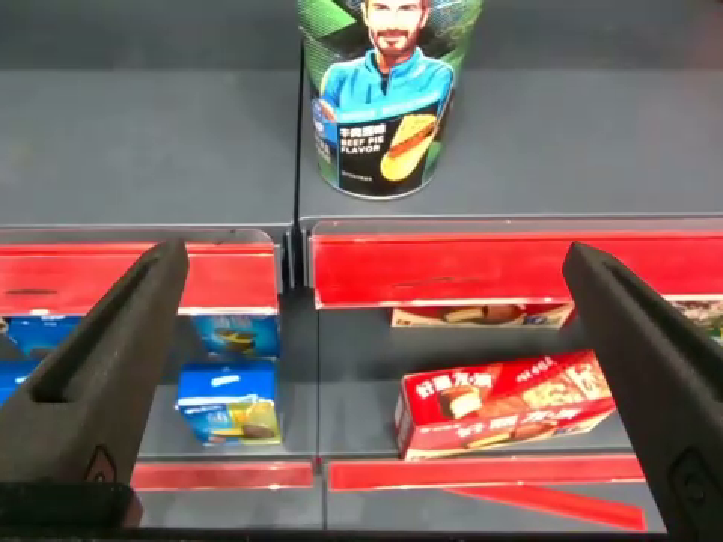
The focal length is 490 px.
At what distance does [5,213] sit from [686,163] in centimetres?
36.6

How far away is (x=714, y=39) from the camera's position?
345 mm

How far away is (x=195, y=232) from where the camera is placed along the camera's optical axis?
0.244 metres

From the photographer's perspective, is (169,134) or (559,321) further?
(559,321)

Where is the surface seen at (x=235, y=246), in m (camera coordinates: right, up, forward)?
(-0.063, 0.012, 0.243)

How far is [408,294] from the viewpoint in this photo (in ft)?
0.846

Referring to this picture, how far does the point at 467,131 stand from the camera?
0.942 ft

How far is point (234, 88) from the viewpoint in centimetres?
31.1

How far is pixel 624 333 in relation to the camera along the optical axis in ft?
0.330

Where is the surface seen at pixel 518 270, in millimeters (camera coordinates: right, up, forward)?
(81, 0, 256)

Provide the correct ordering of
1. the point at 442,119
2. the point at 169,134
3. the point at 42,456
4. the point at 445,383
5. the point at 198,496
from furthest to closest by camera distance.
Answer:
1. the point at 198,496
2. the point at 445,383
3. the point at 169,134
4. the point at 442,119
5. the point at 42,456

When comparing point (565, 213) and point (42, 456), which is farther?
point (565, 213)

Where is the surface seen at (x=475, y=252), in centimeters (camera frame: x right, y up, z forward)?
(5.7, 0.9, 25.0)

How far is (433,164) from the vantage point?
255mm

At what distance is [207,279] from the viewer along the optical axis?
0.249 metres

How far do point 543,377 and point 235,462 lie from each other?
35.2 centimetres

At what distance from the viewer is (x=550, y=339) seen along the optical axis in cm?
64.6

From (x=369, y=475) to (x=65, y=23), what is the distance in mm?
525

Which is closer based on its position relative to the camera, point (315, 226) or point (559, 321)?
point (315, 226)

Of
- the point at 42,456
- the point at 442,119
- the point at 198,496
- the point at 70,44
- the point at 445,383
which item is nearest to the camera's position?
the point at 42,456

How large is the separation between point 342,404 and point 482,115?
40.3 centimetres

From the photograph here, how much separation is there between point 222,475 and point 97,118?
16.34 inches
